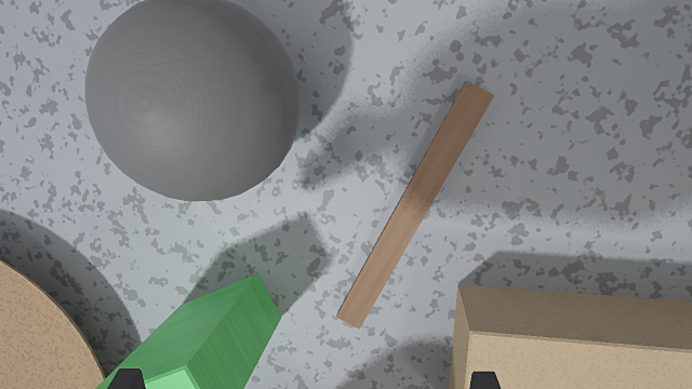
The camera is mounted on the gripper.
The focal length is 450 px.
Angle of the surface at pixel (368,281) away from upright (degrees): 90
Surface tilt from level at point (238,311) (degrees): 90
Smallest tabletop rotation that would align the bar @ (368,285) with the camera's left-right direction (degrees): 64
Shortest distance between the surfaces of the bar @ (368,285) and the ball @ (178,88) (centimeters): 4.9
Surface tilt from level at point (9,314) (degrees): 0
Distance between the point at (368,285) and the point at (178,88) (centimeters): 11.1
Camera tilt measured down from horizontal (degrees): 74
